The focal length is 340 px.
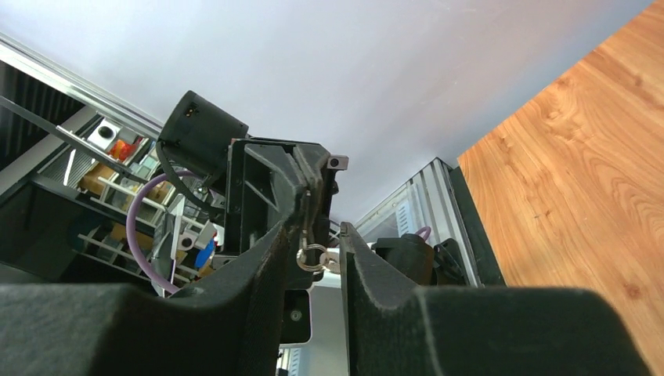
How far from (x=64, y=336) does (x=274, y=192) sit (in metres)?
0.157

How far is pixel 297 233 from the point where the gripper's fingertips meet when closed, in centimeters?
2.1

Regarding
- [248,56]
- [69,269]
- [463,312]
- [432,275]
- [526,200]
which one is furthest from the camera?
[69,269]

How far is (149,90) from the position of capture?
2.113 ft

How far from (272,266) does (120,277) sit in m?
5.321

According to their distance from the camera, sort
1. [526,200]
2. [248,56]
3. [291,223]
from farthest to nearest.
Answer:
[248,56], [526,200], [291,223]

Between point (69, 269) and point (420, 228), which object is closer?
point (420, 228)

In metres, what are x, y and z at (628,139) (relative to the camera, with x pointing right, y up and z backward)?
(0.359, 0.056, -0.399)

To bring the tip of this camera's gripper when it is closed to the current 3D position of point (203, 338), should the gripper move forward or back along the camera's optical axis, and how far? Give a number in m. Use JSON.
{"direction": "back", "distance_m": 0.097}

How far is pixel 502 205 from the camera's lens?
0.505 metres

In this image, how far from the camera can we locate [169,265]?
60.1 cm

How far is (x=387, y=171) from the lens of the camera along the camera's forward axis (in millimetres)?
738

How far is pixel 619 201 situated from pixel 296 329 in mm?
381

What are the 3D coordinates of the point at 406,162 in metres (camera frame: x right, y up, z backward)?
(0.166, 0.050, -0.718)

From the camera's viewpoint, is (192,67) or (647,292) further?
(192,67)

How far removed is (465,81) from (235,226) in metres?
0.522

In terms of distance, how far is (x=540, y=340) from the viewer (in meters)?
0.031

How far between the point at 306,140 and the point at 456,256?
0.363 m

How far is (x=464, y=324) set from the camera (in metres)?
0.032

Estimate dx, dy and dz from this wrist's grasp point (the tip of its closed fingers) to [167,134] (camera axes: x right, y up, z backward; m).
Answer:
(-0.123, 0.061, -0.119)

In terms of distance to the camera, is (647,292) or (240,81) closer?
(647,292)

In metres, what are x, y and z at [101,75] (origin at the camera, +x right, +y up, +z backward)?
(-0.429, 0.208, -0.629)

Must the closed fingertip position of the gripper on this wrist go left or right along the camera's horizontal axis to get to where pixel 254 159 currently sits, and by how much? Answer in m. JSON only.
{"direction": "left", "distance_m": 0.039}

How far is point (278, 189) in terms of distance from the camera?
17.4 cm

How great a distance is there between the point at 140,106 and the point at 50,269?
14.565 feet

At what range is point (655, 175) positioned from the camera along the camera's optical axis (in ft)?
1.171

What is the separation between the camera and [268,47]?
57.7 centimetres
